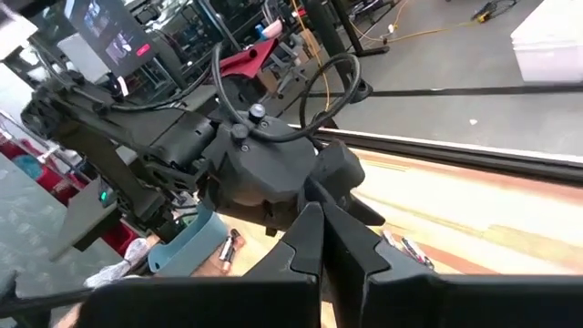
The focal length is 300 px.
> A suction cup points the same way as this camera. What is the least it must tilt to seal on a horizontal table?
Roughly 60 degrees.
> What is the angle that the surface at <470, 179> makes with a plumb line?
Roughly 90 degrees.
